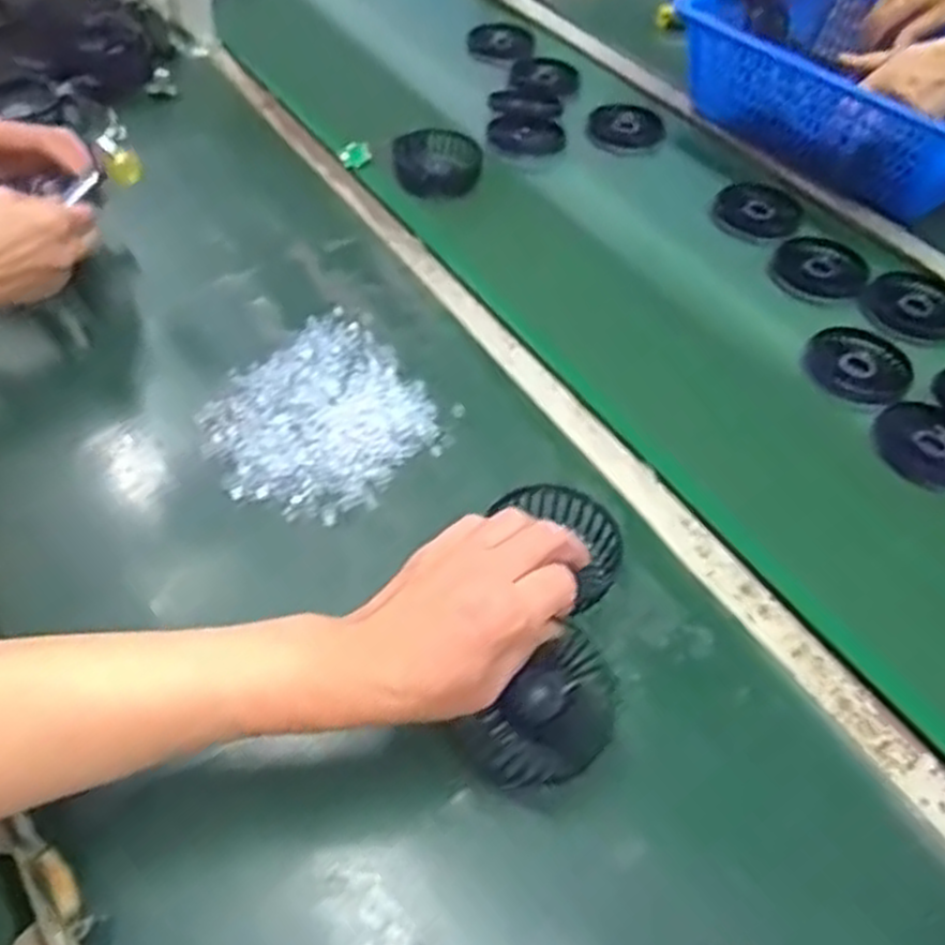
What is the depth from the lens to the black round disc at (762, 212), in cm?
86.9
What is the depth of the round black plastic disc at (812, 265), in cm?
80.5
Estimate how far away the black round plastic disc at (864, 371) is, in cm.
72.5
